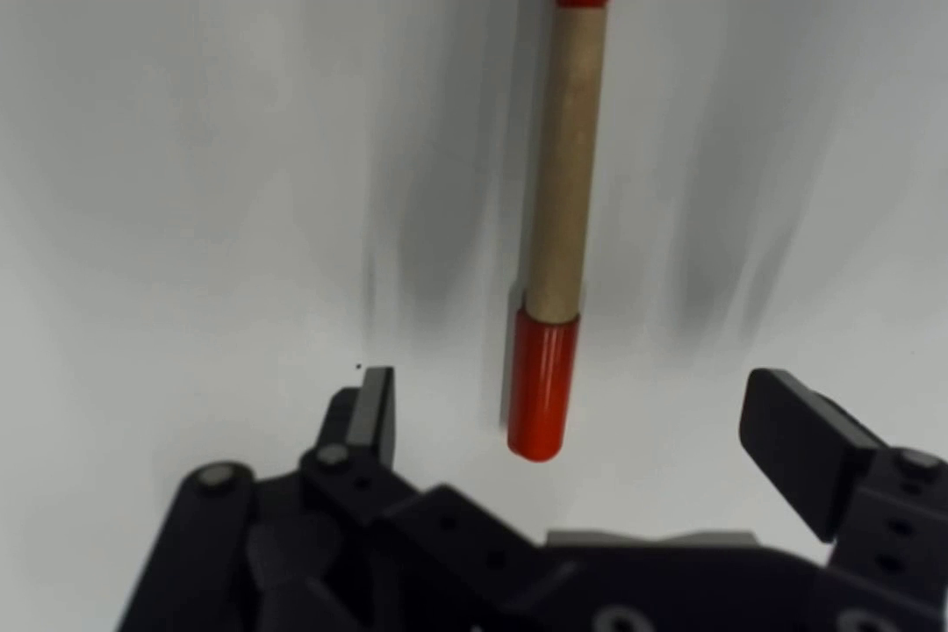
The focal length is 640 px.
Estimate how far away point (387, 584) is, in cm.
9.7
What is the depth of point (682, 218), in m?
0.171
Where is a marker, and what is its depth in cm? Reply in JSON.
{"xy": [566, 175], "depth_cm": 15.5}
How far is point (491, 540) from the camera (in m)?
0.088
